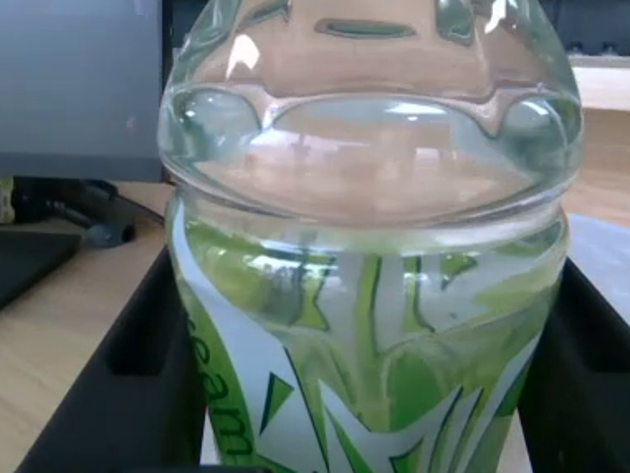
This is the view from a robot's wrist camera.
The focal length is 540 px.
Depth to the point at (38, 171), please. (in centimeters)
About 33.8 cm
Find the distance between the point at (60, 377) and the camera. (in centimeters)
About 34.1 cm
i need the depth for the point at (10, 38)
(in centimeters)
About 33.0 cm
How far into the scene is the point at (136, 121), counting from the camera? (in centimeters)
About 32.3 cm
